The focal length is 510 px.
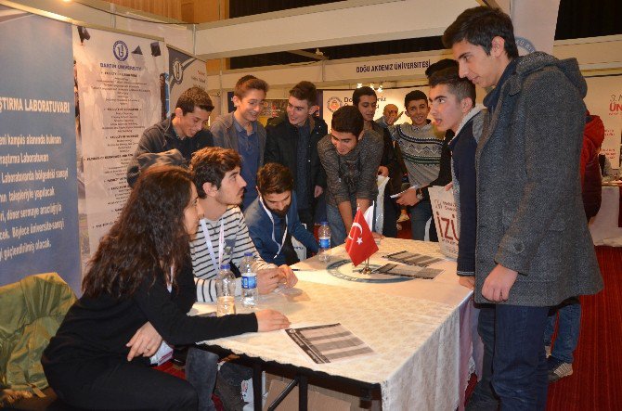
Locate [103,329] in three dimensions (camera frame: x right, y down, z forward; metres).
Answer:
(-0.64, 0.39, 1.57)

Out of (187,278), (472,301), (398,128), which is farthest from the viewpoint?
(398,128)

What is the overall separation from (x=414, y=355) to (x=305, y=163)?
8.35 feet

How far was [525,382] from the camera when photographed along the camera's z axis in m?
1.65

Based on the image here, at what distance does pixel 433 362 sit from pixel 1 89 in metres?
2.47

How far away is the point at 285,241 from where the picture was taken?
298 cm

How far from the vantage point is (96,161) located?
3408 millimetres

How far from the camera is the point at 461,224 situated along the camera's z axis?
210 centimetres

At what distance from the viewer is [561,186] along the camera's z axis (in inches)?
58.2

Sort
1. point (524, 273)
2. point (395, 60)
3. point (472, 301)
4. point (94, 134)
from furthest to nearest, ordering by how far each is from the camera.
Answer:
1. point (395, 60)
2. point (94, 134)
3. point (472, 301)
4. point (524, 273)

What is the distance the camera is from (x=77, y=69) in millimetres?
3232

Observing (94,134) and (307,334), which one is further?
(94,134)

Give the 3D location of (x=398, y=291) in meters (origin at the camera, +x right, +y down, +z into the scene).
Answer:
(0.37, 0.36, 2.11)

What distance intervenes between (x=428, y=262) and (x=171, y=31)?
10.8 feet

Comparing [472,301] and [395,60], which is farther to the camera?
[395,60]

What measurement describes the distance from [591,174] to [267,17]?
2960 millimetres

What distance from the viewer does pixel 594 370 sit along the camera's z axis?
3.09m

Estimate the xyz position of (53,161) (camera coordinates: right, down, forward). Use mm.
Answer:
(-1520, -257, 2990)

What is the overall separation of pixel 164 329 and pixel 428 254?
1682mm

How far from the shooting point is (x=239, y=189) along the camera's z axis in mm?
2350

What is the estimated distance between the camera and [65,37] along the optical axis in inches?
122

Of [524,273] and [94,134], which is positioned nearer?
[524,273]

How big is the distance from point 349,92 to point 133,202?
308 inches
